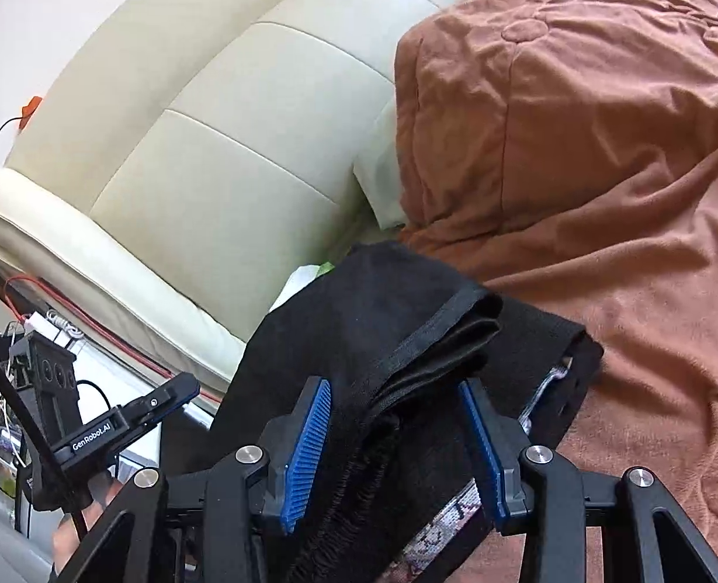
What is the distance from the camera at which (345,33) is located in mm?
478

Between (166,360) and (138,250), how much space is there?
169 mm

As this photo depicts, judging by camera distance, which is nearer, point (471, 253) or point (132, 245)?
point (471, 253)

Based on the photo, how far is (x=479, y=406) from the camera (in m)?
0.098

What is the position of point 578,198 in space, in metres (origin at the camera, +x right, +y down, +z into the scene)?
(0.166, -0.073, 0.244)

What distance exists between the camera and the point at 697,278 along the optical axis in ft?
0.528

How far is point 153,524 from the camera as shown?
0.056 meters

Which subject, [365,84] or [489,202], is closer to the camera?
[489,202]

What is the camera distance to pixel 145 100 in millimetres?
441

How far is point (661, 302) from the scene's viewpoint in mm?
175

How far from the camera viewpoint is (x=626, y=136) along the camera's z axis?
19.9 centimetres

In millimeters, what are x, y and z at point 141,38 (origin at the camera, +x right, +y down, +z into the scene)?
(-352, -394, 408)

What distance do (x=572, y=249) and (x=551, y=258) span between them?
0.065 feet

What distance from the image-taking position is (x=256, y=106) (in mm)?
460

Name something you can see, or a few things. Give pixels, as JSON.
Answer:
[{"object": "pants", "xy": [398, 344]}]

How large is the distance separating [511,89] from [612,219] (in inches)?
5.18

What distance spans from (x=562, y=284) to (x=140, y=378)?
1.925ft

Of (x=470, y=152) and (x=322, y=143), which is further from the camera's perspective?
(x=322, y=143)
